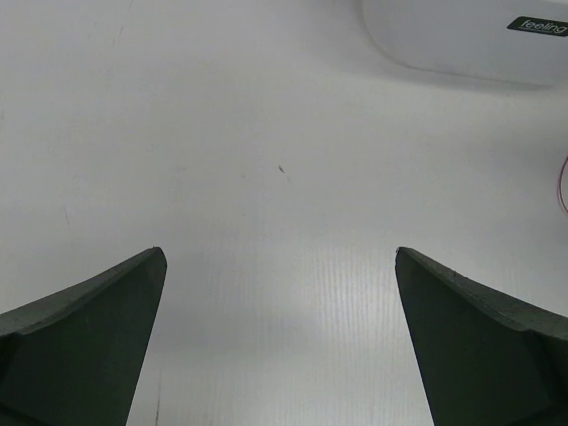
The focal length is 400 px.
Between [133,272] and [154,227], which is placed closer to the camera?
[133,272]

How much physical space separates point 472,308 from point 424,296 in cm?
3.1

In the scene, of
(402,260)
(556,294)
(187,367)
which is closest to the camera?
(402,260)

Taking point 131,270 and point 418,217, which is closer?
point 131,270

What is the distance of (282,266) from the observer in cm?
33.0

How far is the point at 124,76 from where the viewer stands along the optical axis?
0.352m

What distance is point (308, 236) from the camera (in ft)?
1.100

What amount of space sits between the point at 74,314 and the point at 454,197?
329mm

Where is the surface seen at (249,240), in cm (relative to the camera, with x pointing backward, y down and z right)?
(-33.2, 2.3, -2.9)

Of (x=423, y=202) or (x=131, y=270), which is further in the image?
(x=423, y=202)

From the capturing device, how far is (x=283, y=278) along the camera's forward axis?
0.328 meters

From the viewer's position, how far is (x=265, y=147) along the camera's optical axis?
346mm

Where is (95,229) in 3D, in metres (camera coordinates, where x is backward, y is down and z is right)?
(-0.328, 0.013, -0.158)

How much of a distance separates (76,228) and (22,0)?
222mm

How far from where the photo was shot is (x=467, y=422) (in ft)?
0.304

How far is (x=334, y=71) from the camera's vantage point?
1.188ft

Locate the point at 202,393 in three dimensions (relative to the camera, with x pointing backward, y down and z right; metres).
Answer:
(-0.310, 0.142, -0.064)

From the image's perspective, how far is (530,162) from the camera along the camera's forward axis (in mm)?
357

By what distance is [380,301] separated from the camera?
0.329 meters

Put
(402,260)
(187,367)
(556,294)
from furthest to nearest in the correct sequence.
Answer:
(556,294), (187,367), (402,260)

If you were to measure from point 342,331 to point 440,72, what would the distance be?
25.1 cm

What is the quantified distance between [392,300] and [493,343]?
0.257 metres

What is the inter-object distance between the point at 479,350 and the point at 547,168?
1.122 ft
